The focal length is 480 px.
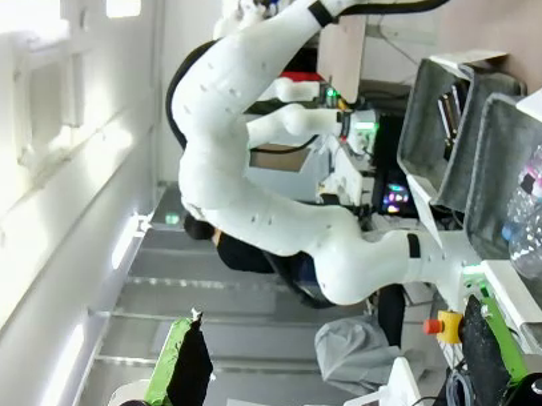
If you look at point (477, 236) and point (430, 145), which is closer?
point (477, 236)

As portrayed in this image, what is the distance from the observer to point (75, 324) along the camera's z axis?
346.0 cm

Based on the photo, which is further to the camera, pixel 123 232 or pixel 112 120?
pixel 123 232

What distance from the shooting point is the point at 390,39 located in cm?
205.8

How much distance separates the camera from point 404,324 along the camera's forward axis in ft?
8.137

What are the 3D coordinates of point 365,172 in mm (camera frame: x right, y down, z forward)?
(398, -130, 2028)

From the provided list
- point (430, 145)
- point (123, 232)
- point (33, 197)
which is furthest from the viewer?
point (123, 232)

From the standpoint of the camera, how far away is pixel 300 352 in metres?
3.923

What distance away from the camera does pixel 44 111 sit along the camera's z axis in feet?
9.537

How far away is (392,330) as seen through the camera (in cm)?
243.7

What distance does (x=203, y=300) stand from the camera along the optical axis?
14.762 feet

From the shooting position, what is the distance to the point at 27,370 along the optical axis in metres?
2.583

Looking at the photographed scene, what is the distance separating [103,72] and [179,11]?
2054 millimetres

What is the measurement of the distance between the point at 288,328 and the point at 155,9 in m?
3.940

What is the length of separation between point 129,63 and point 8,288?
2929 mm

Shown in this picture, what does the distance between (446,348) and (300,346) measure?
9.635 feet

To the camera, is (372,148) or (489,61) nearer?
(489,61)

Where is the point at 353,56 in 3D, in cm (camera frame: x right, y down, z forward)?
(35.1, -63.7, 202.7)

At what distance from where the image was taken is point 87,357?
11.597 feet

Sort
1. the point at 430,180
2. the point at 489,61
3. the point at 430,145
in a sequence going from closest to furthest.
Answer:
the point at 489,61, the point at 430,180, the point at 430,145

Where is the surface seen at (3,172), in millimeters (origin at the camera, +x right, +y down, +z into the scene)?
(-1476, -169, 2403)

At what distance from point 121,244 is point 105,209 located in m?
0.580

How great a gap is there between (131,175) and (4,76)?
2.802 metres
